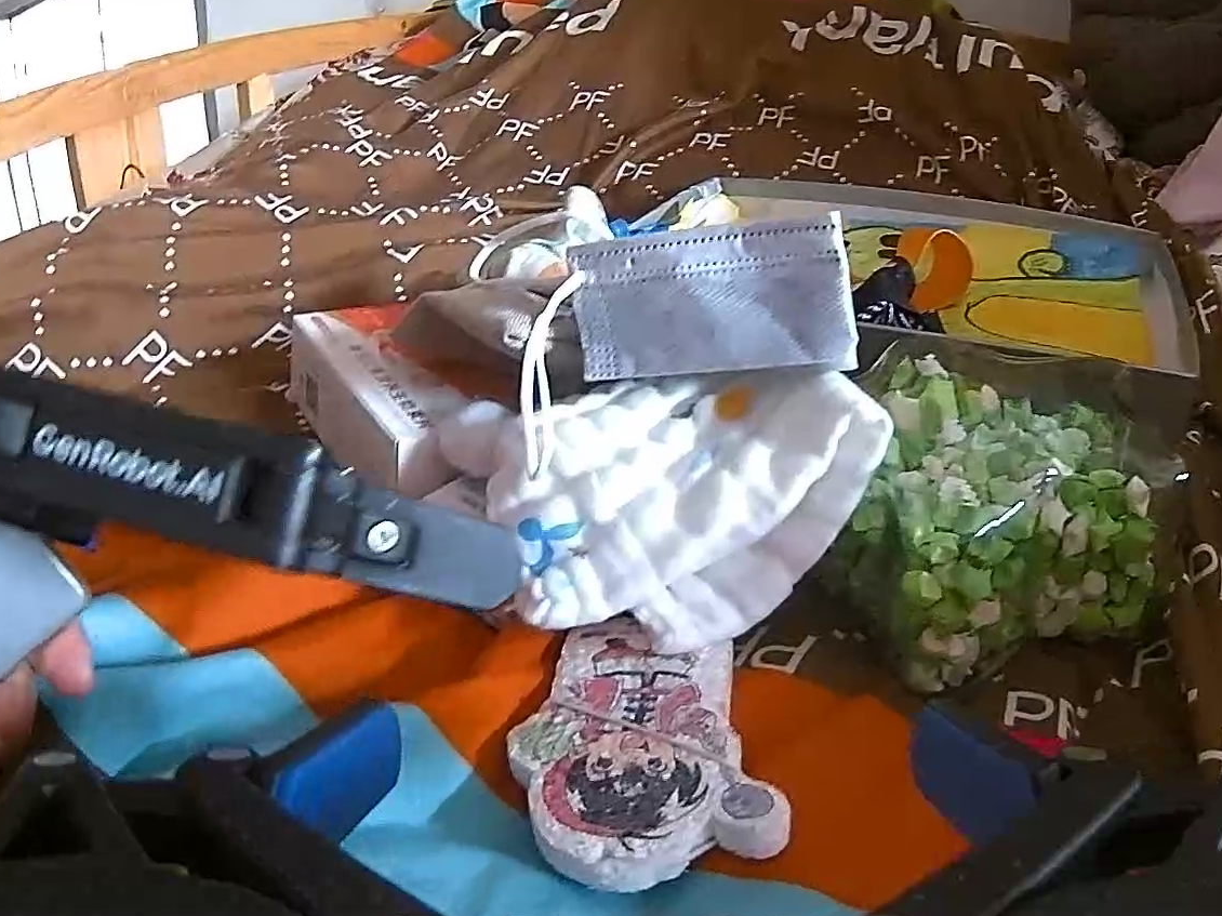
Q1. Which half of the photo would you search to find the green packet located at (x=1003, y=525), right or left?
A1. Right.

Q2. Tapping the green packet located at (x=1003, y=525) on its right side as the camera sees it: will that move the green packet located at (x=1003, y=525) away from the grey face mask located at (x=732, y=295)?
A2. No.

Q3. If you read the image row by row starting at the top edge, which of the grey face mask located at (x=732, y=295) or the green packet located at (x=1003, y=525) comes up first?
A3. The grey face mask.

